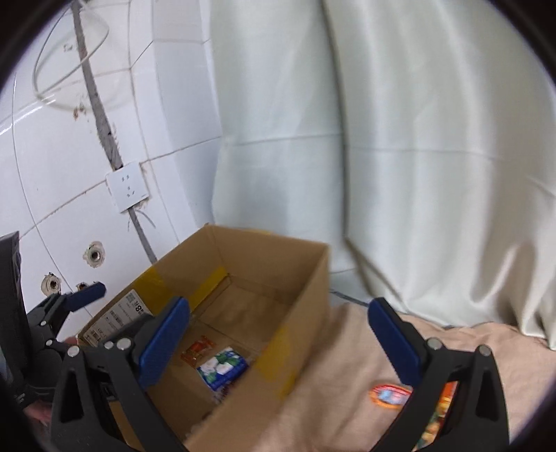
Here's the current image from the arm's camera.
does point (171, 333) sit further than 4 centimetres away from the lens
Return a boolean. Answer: True
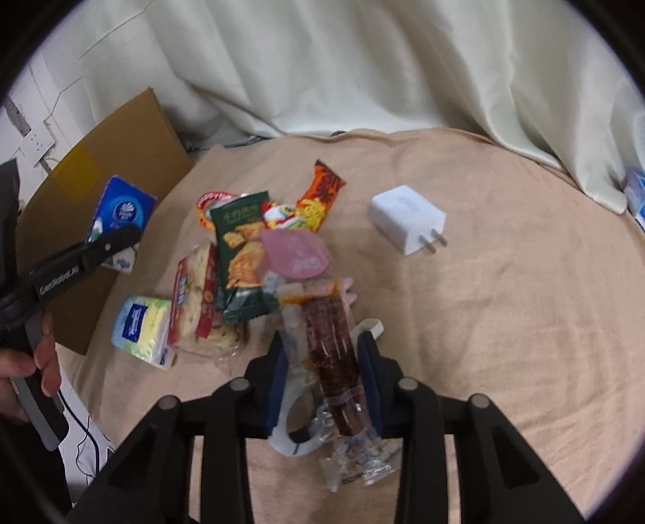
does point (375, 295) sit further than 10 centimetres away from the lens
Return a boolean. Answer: True
